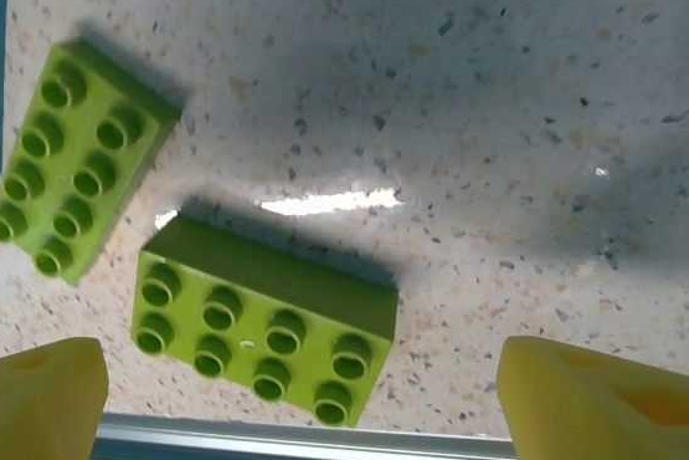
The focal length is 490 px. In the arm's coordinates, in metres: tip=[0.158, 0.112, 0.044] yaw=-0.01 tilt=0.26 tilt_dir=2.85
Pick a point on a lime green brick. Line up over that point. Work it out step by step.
Lime green brick: pixel (267, 326)
Where the gripper would land: (325, 290)
Error right in the picture ≈ -0.013 m
Error up in the picture ≈ -0.008 m
Picture right, in the arm's axes = (cos(yaw), sin(yaw)) = (cos(-0.01), sin(-0.01)) = (1.000, -0.010)
Picture up, in the arm's axes = (-sin(yaw), cos(yaw)) = (0.010, 1.000)
Move = error right × picture right + error up × picture up = -0.013 × (1.000, -0.010) + (-0.008) × (0.010, 1.000) = (-0.013, -0.008) m
Target = tip + move = (0.158, 0.112) + (-0.013, -0.008) = (0.145, 0.104) m
Distance to move = √((-0.013)² + (-0.008)²) = 0.015 m
Lined up before moving (within 0.02 m)? 0.015 < 0.02, so yes
